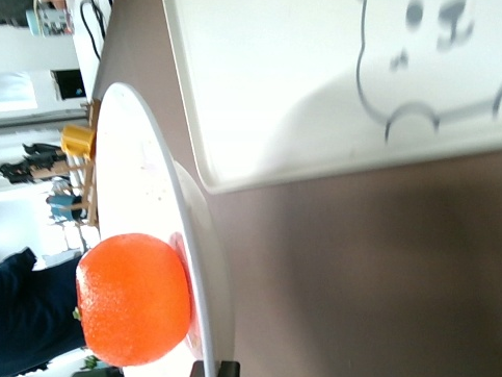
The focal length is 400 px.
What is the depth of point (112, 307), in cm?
19.3
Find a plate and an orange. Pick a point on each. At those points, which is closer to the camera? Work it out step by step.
Plate: pixel (149, 194), depth ~ 25.5 cm
Orange: pixel (134, 301), depth ~ 19.3 cm
Depths: 19.3 < 25.5
Closer: orange
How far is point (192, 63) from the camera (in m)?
0.403
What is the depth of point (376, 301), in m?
0.240
